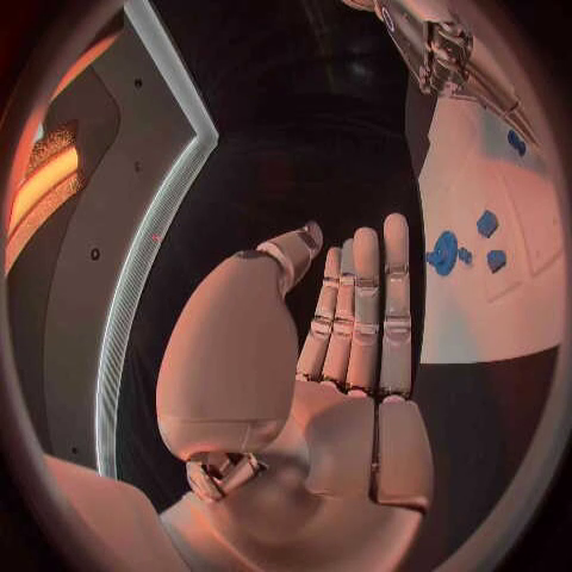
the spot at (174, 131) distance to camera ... 1.159 m
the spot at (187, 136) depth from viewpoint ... 1.285 m
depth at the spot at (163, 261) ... 1.142 m
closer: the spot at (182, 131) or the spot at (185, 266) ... the spot at (185, 266)
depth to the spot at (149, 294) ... 1.105 m
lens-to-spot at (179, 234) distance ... 1.157 m
